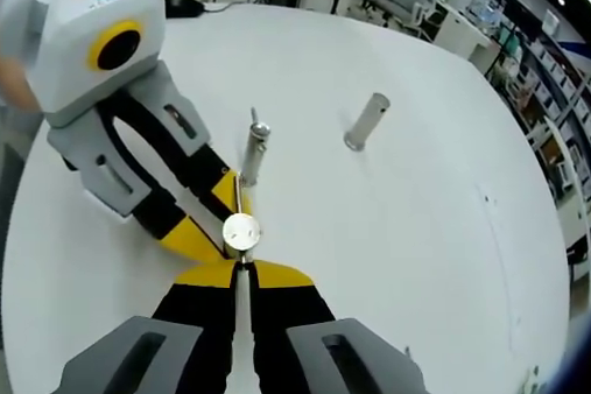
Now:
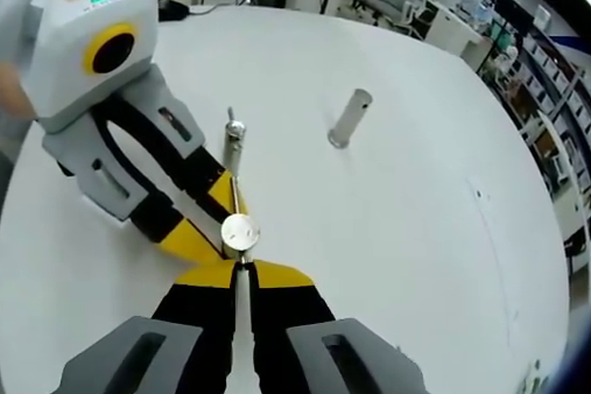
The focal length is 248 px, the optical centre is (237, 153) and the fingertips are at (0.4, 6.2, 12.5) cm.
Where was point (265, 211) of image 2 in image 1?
[276, 212]
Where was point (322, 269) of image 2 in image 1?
[327, 269]
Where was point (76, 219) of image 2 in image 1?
[82, 216]
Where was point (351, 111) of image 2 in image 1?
[368, 115]
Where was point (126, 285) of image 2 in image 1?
[130, 281]
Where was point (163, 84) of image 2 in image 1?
[170, 81]
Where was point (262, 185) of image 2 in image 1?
[280, 187]
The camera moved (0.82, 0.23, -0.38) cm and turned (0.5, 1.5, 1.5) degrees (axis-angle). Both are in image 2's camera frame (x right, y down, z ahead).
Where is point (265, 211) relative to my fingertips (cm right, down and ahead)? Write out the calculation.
Same point in image 1: (276, 212)
Lens distortion: too large to triangulate
Depth by eye ~ 19.4 cm
Right of the camera ~ 2.2 cm
Down from the camera ~ 4.7 cm
From the fingertips = (right, down, depth) - fingertips = (2.2, 4.7, 19.4) - (0.4, 6.2, 12.5) = (1.8, -1.5, 6.9) cm
Would closing now pinch that exact spot? no
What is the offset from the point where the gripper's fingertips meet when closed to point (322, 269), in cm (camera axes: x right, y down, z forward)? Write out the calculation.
Same point in image 1: (327, 269)
Lens distortion: too large to triangulate
Depth by eye ~ 16.7 cm
Right of the camera ~ 6.5 cm
Down from the camera ~ 8.9 cm
From the fingertips = (right, down, depth) - fingertips = (6.5, 8.9, 16.7) - (0.4, 6.2, 12.5) = (6.1, 2.7, 4.2) cm
Would closing now pinch that exact spot? no
